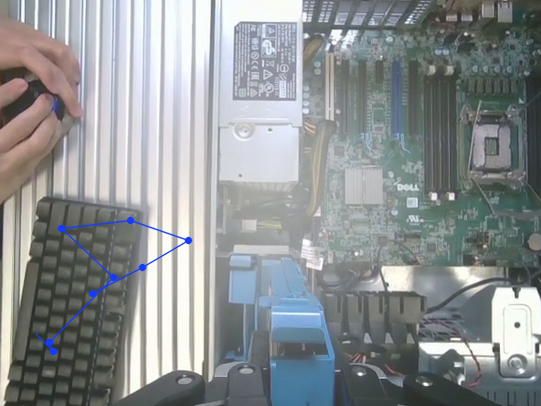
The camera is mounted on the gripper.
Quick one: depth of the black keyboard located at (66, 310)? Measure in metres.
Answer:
0.404 m
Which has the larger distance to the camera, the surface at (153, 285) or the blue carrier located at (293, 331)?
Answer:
the surface at (153, 285)
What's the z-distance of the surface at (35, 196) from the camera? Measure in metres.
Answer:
0.438 m
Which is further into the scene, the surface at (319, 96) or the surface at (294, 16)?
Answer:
the surface at (319, 96)
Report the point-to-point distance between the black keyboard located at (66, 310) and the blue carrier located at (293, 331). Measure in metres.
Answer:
0.379 m
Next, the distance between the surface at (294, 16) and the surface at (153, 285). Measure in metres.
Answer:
0.336 m
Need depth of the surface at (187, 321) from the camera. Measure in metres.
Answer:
0.439 m
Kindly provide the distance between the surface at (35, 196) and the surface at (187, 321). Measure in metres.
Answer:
0.245 m
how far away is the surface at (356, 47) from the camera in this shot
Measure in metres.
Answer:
0.426 m
